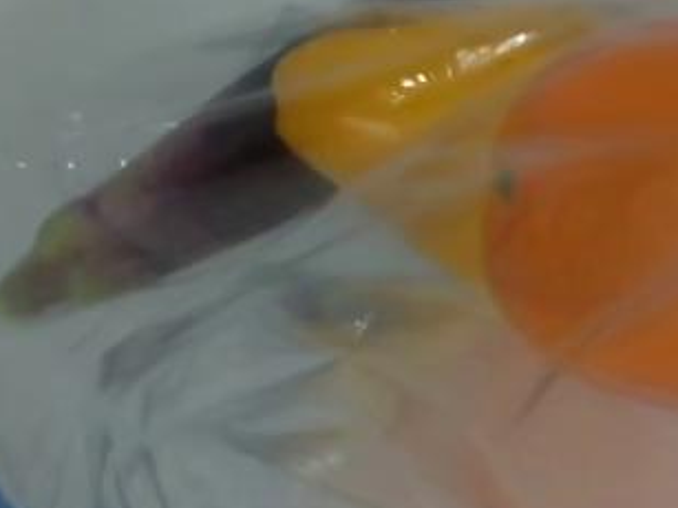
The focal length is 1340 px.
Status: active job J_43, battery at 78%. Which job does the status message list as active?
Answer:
The active job is J_43.
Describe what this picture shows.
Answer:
A blurry close-up shows a dark purple eggplant-like item, a glossy yellow item and a round orange item, seemingly under or inside clear plastic, against a pale background.
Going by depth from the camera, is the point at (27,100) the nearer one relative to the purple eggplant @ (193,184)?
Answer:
nope
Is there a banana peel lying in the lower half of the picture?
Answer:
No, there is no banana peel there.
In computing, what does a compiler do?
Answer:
A compiler translates source code into another form, usually machine code, that a computer can run.
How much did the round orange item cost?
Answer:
The photo can't tell that.
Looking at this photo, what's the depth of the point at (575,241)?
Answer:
approximately 30.8 cm
